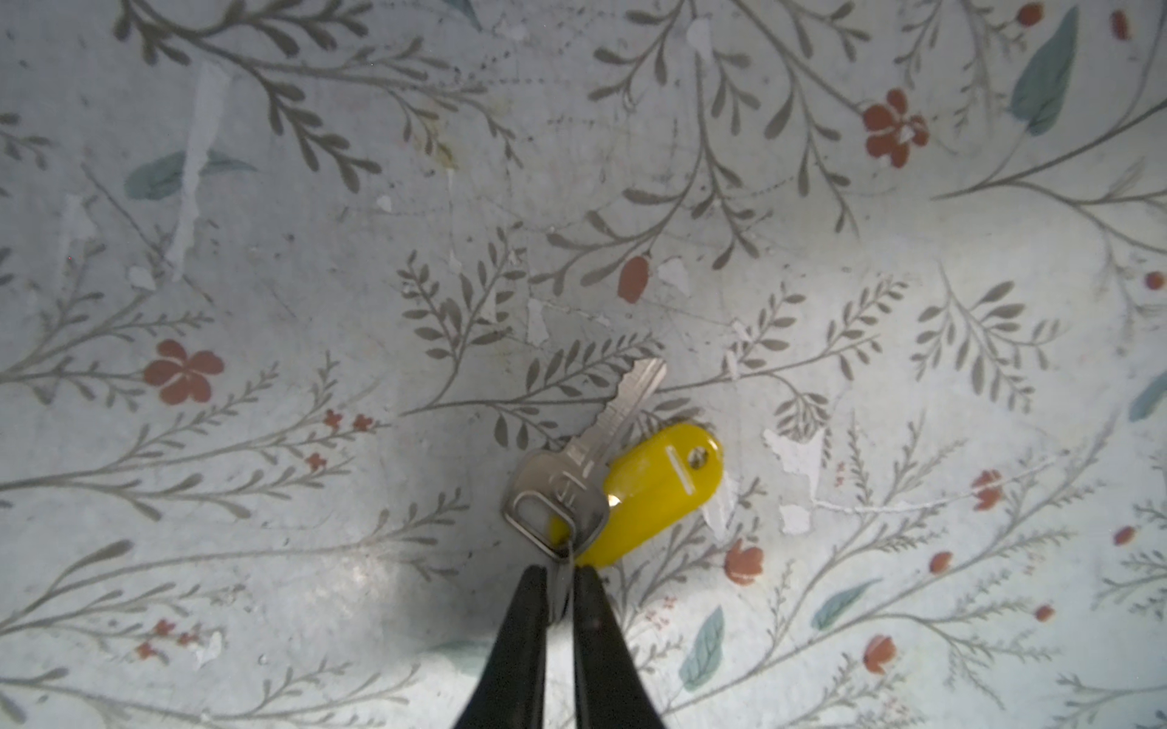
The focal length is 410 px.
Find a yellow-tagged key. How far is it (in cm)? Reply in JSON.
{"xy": [666, 477], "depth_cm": 10.5}
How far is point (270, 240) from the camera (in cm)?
8.8
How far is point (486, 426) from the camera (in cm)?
9.9
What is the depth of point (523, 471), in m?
0.102
